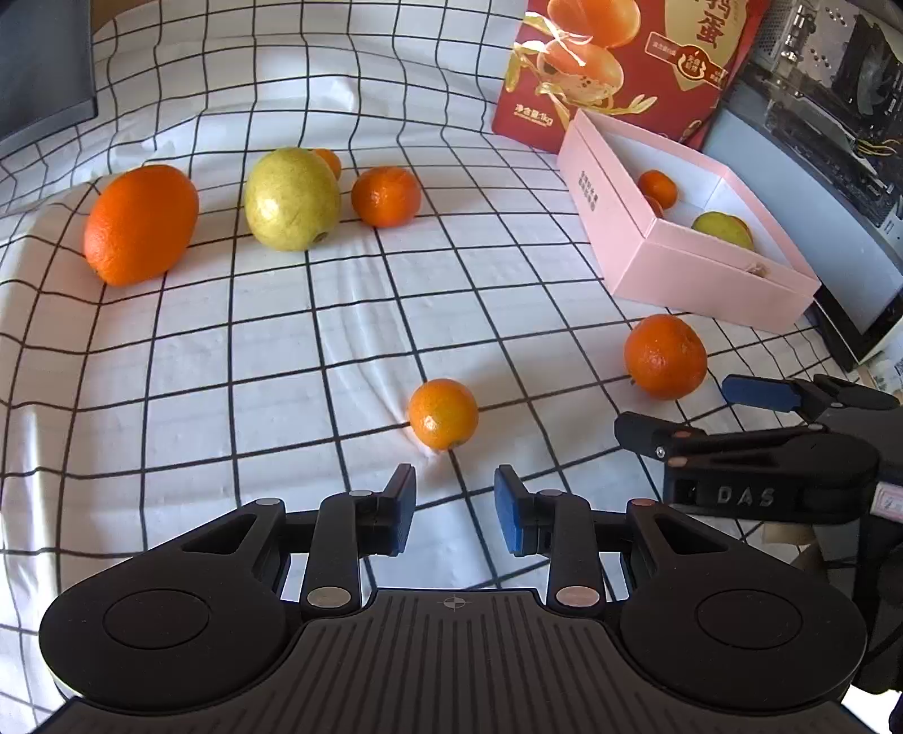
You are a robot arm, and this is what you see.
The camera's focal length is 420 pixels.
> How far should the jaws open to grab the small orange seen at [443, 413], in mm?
29mm
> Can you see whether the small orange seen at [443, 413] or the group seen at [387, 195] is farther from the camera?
the group
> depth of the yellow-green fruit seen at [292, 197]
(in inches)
8.1in
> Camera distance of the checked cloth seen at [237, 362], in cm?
19.4cm
